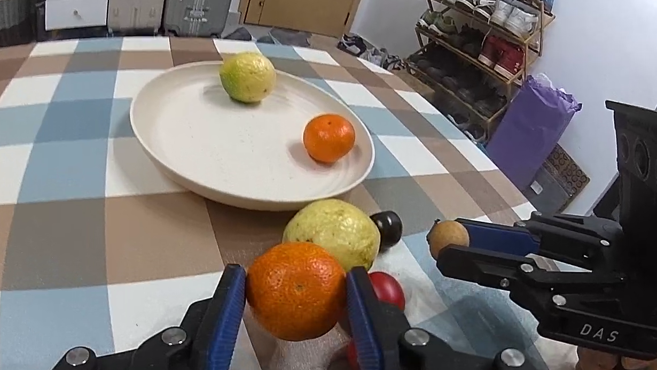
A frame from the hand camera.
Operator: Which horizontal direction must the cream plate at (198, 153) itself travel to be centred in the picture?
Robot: right
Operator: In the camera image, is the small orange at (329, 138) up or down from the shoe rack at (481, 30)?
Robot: down
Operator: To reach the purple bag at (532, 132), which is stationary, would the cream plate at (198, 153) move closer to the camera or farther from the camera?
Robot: farther
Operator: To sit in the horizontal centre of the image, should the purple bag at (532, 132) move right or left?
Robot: left
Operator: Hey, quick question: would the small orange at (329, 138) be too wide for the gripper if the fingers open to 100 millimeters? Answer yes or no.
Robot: no
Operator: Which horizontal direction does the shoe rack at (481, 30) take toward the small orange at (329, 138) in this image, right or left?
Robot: left
